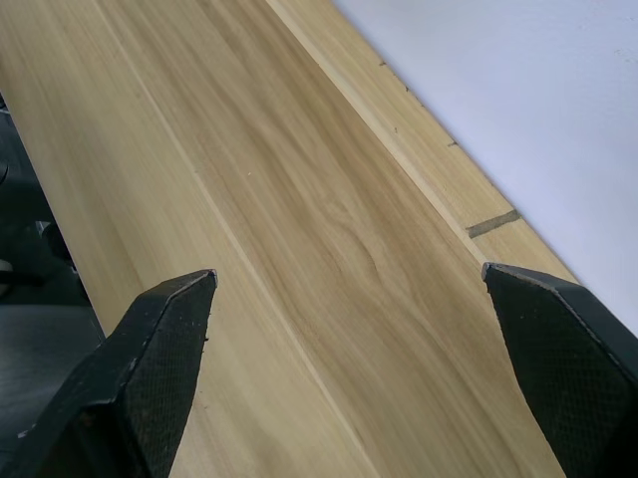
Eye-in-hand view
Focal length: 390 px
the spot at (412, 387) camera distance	24.8 cm
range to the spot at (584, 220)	26.5 cm
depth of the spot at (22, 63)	31.1 cm
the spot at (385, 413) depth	24.1 cm
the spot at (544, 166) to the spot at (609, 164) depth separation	4.1 cm
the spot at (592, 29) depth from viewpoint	20.4 cm
